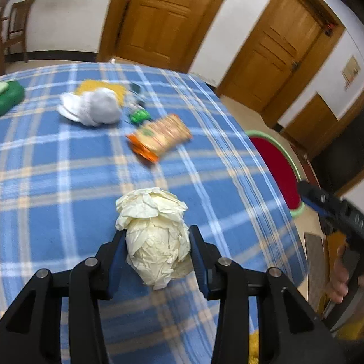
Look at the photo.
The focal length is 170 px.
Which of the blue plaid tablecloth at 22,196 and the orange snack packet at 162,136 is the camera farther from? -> Probably the orange snack packet.
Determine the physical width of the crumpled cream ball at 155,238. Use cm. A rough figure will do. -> About 4 cm, judging by the image.
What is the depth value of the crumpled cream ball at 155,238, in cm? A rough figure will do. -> About 10 cm from the camera.
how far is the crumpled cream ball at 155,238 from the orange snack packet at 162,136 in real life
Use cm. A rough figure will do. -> Approximately 14 cm.
